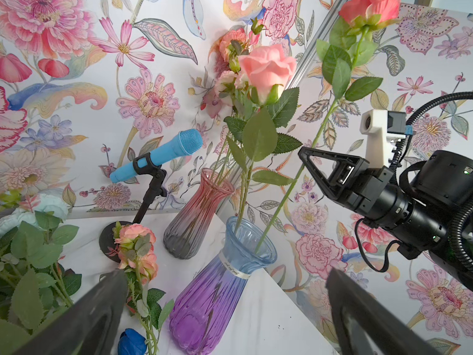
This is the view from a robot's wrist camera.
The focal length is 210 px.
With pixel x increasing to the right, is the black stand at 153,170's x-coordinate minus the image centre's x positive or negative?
Negative
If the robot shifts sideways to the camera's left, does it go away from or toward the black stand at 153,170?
Toward
